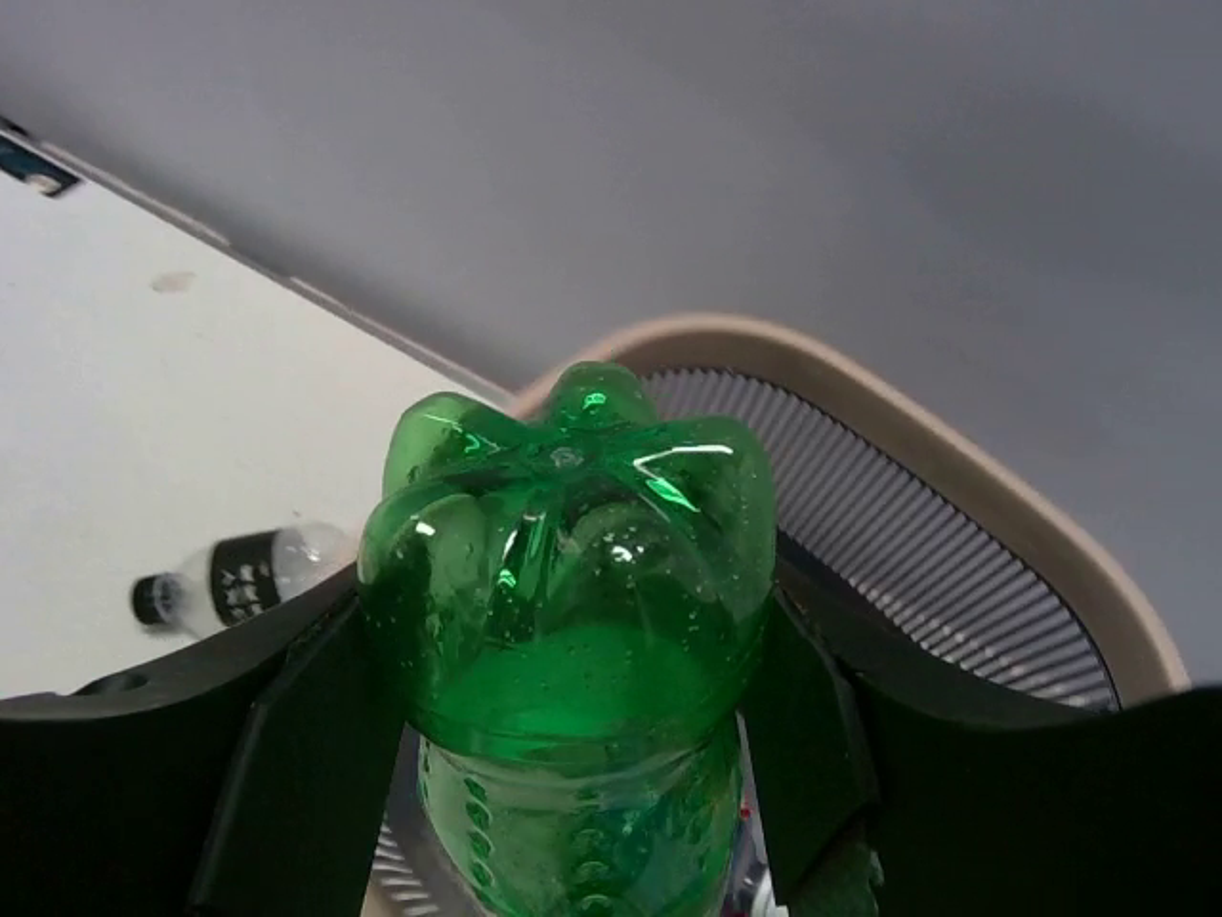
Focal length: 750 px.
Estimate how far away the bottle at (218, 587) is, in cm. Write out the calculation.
Physical size ≈ 13.8 cm
Endpoints: (142, 622), (342, 531)
Apparent size = √((342 - 142)² + (622 - 531)²) = 220 px
Depth = focal length · physical size / apparent size = 750 · 13.8 / 220 = 47.0 cm
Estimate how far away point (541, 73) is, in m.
0.414
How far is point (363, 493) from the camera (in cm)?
56.8
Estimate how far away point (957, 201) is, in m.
0.357
